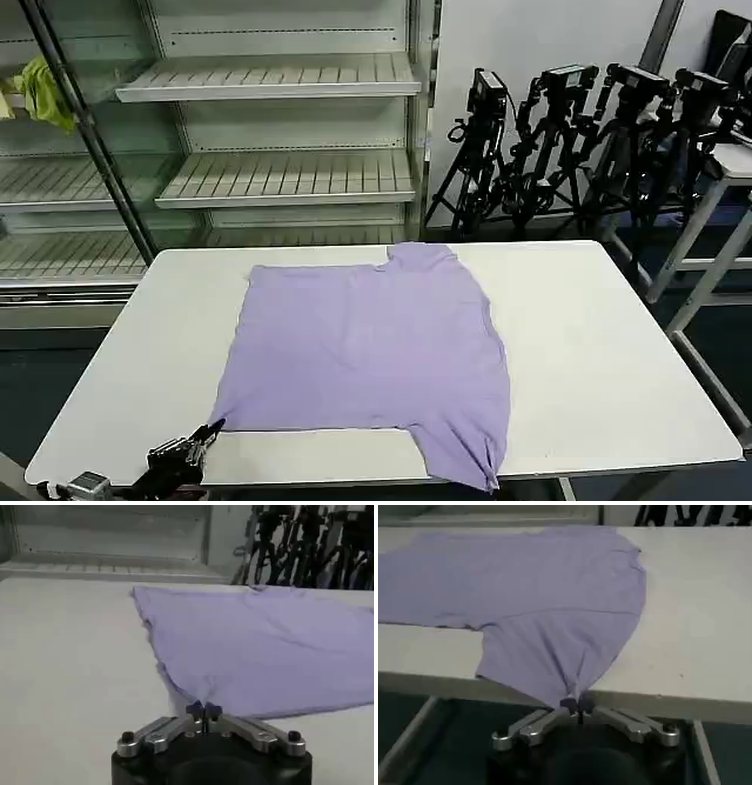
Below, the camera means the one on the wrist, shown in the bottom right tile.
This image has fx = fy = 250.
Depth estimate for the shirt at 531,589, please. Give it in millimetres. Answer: Approximately 407 mm.
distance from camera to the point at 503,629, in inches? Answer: The depth is 12.4 in.
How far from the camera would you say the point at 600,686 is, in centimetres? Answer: Depth: 23.8 cm.
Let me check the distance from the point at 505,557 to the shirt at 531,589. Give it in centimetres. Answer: Looks like 15.6 cm.
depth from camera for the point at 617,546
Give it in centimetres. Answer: Estimated at 53.2 cm.
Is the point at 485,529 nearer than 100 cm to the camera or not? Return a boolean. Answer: true
